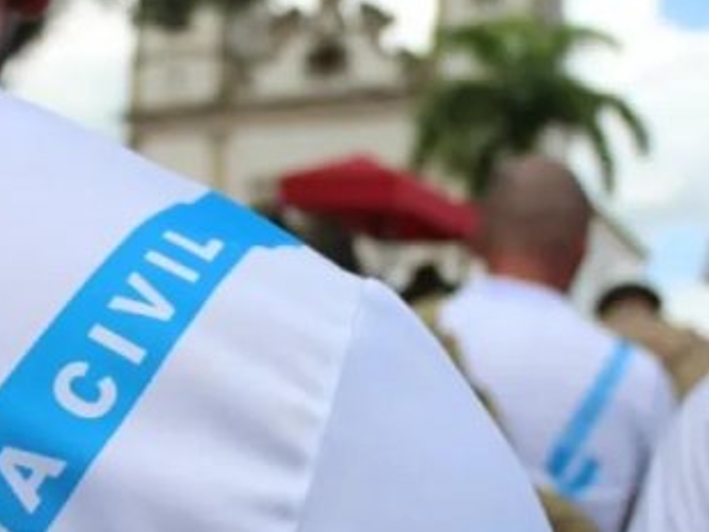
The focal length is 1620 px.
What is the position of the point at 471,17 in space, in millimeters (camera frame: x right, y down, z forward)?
(3195, -6829, 44685)

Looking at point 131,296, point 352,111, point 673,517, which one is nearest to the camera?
point 131,296

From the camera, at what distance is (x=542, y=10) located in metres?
44.9

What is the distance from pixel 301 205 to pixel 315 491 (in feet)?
38.7

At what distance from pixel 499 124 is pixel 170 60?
16090mm

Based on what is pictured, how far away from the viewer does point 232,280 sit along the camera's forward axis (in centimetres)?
96

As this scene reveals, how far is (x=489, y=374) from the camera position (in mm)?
3923

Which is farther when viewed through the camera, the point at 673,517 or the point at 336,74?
the point at 336,74

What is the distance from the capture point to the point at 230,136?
152 ft

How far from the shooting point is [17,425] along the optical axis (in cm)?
89

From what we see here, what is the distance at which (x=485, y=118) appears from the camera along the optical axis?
112 ft

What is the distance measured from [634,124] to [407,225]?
21.1 metres

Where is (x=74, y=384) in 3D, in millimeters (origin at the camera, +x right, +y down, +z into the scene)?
(-158, 67, 903)

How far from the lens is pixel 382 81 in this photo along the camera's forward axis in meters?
46.1

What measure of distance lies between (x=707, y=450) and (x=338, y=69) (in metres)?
45.5

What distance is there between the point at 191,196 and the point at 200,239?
52 mm

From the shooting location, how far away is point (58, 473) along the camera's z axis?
34.9 inches

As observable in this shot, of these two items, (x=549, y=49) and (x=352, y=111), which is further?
(x=352, y=111)

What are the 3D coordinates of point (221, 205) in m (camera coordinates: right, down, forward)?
(-0.08, -0.04, 1.02)

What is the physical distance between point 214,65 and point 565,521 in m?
44.7

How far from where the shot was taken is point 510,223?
167 inches

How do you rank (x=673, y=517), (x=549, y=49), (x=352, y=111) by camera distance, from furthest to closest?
(x=352, y=111) > (x=549, y=49) > (x=673, y=517)
